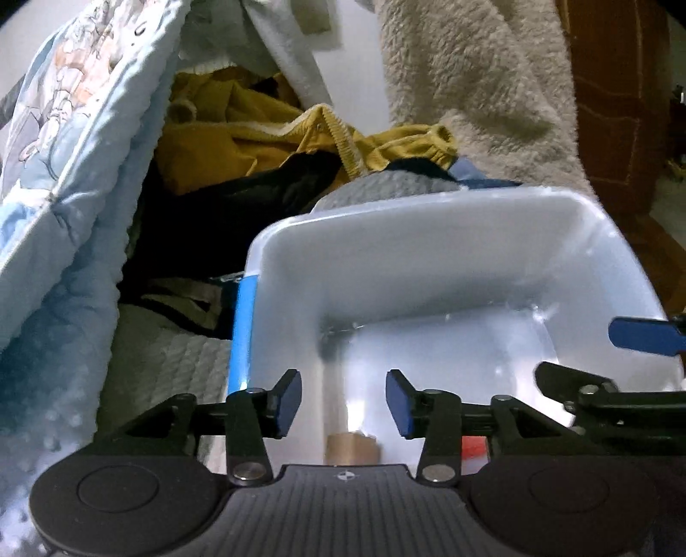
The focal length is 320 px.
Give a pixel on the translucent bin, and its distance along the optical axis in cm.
(429, 240), 23.4 cm
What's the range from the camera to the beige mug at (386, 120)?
not visible
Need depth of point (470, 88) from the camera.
31.7 cm
